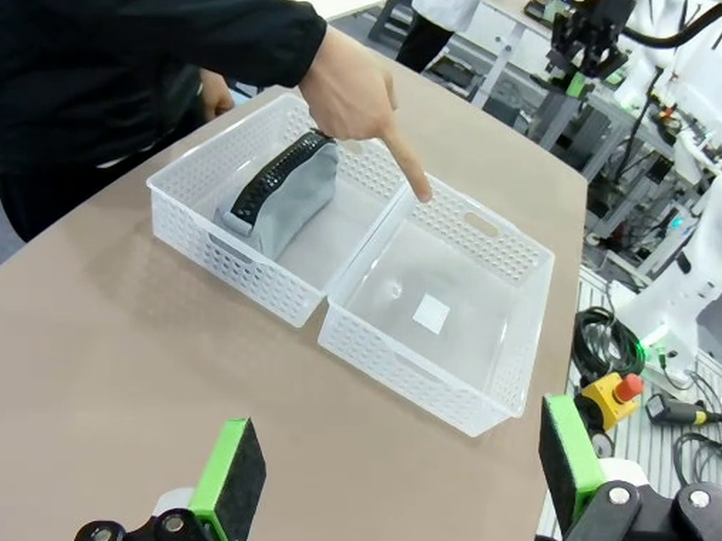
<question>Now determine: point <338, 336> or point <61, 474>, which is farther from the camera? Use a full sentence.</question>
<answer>From the camera's viewpoint, the farther of point <338, 336> and point <61, 474> is point <338, 336>.</answer>
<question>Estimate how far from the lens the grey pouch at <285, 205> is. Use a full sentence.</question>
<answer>Relative to the camera, the grey pouch at <285, 205> sits at a depth of 21.8 inches.</answer>
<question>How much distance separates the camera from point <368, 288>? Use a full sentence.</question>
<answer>Relative to the camera, point <368, 288> sits at a depth of 23.3 inches.</answer>
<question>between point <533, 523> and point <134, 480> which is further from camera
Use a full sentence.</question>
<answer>Of point <533, 523> and point <134, 480>, the one sitting further away is point <533, 523>.</answer>
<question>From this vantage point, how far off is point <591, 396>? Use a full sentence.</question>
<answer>Relative to the camera, point <591, 396> sits at a depth of 30.1 inches.</answer>
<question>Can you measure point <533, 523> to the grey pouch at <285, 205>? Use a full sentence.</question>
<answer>The vector from point <533, 523> to the grey pouch at <285, 205> has a length of 16.8 inches.</answer>
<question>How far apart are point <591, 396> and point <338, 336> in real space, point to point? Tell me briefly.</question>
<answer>Straight-line distance, point <591, 396> to point <338, 336>: 19.7 inches.</answer>
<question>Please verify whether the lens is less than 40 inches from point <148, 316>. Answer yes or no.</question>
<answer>Yes.</answer>
